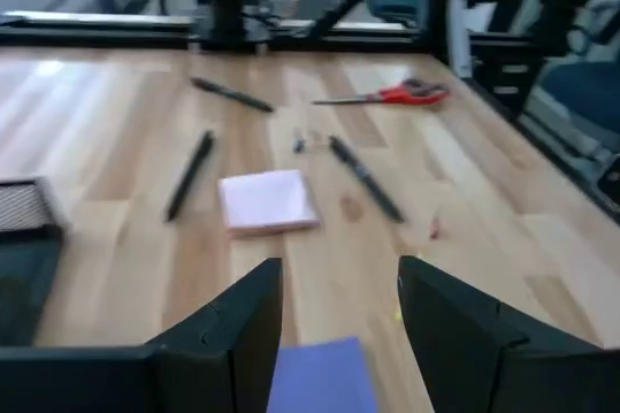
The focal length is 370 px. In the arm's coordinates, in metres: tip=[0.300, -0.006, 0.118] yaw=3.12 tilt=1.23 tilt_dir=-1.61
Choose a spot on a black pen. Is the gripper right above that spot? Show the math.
Black pen: pixel (341, 151)
Spot straight below the gripper: below the image
Gap right in the image ~ 0.027 m
Gap up in the image ~ 0.280 m
Image right, in the arm's axes = (cos(yaw), sin(yaw)) = (cos(3.12), sin(3.12)) = (-1.000, 0.022)
Image up, in the arm's axes = (-sin(yaw), cos(yaw)) = (-0.022, -1.000)
Move = gap right * image right + gap up * image up = 0.027 * (-1.000, 0.022) + 0.280 * (-0.022, -1.000) = (-0.033, -0.279) m
Target = tip + move = (0.300, -0.006) + (-0.033, -0.279) = (0.267, -0.285) m
Length of the move = sqrt((-0.033)**2 + (-0.279)**2) = 0.281 m
Lined up (within 0.02 m)? 0.281 >= 0.02, so no
